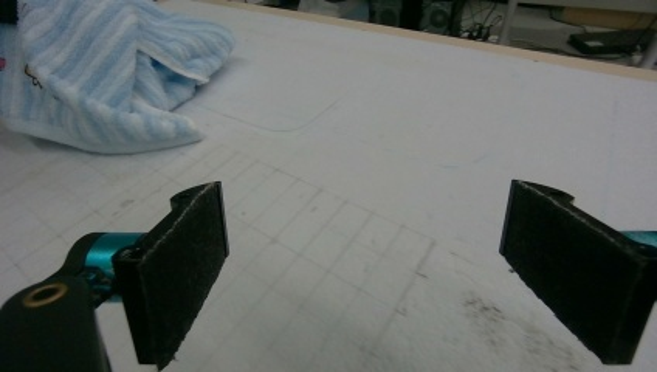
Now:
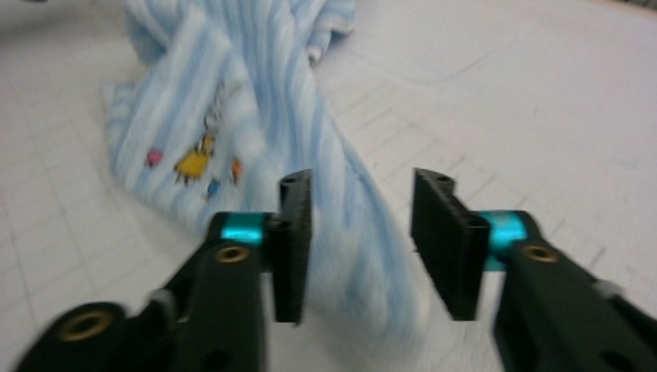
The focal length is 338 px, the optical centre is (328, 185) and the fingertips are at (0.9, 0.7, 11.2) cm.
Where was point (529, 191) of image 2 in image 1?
[375, 207]
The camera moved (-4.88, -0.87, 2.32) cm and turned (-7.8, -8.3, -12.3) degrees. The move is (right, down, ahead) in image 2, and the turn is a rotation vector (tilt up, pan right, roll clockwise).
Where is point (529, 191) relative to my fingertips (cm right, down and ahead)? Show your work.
In image 1: (375, 207)
Lens distortion: small
Without the rotation = (375, 207) rotated by (7.8, 8.3, 12.3) degrees = (425, 176)
Parallax in x = 425 − 529 = -104 px
Pixels from centre = 425 − 328 = 97 px
Depth = (focal length × move right − pixels from centre × move ahead) / parallax = (338 × (-4.88) − 97 × 2.32) / (-104) = (-1649.44 − 225.04) / (-104) = -1874.48 / (-104) = 18.0 cm
Right of the camera = (x − centre x) × depth / focal length = (529 − 328) × 18.0 / 338 = 10.7 cm
Down from the camera = (y − centre y) × depth / focal length = (191 − 185) × 18.0 / 338 = 0.3 cm
From the fingertips = (right, down, depth) − fingertips = (10.7, 0.3, 18.0) − (0.9, 0.7, 11.2) = (9.8, -0.4, 6.8) cm
Is that point where the fingertips would close? no
